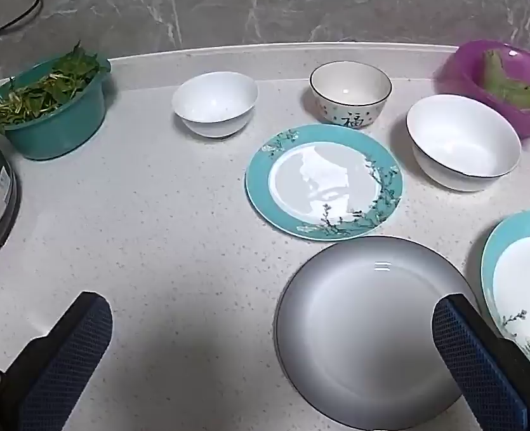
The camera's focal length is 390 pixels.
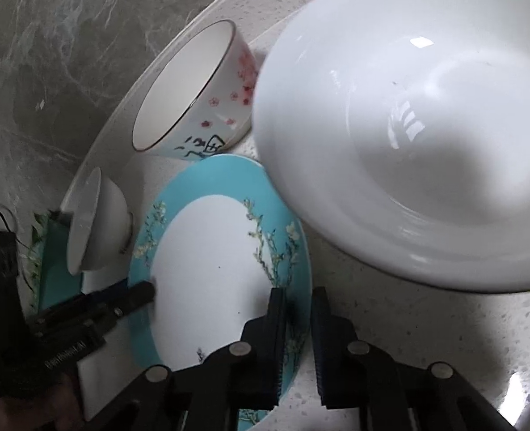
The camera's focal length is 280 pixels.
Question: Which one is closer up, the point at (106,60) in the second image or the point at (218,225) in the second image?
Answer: The point at (218,225) in the second image

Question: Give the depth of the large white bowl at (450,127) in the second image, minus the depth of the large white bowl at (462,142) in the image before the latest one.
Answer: -16.7 inches

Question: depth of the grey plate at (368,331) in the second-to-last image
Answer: Roughly 14.5 inches

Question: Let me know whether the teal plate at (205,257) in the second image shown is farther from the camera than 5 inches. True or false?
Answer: True

